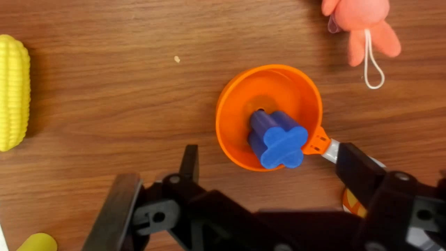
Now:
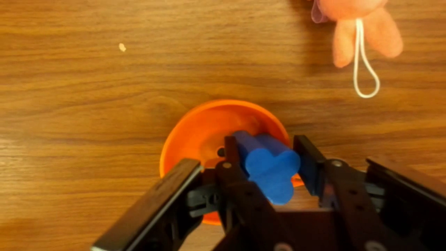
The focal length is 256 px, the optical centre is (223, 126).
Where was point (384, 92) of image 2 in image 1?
[386, 84]
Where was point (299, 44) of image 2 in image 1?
[318, 50]
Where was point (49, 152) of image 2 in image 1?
[113, 150]
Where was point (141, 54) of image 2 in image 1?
[192, 64]
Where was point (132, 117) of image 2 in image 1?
[184, 116]
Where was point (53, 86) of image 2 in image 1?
[119, 94]
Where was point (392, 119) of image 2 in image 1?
[392, 105]
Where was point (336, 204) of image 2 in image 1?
on the gripper
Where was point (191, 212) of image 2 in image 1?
on the gripper
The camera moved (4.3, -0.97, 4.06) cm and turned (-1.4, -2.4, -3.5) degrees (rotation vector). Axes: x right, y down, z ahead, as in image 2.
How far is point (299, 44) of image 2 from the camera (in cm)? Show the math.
Match in image 1: (318, 50)
Lens distortion: small
Without the rotation = (318, 50) rotated by (1.4, 2.4, 3.5) degrees = (336, 48)
Disparity in x = 336 - 299 = 37 px
Pixels from centre = 336 - 223 = 113 px
Depth = (focal length * move right - pixels from centre * move ahead) / disparity = (256 * 4.3 - 113 * 4.06) / 37 = (1100.8 - 458.78) / 37 = 642.02 / 37 = 17.4 cm
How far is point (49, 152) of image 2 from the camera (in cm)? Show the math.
Match in image 1: (113, 150)
Lens distortion: small
Without the rotation = (113, 150) rotated by (1.4, 2.4, 3.5) degrees = (125, 137)
Disparity in x = 125 - 49 = 76 px
Pixels from centre = 125 - 223 = -98 px
Depth = (focal length * move right - pixels from centre * move ahead) / disparity = (256 * 4.3 - (-98) * 4.06) / 76 = (1100.8 - (-397.88)) / 76 = 1498.68 / 76 = 19.7 cm
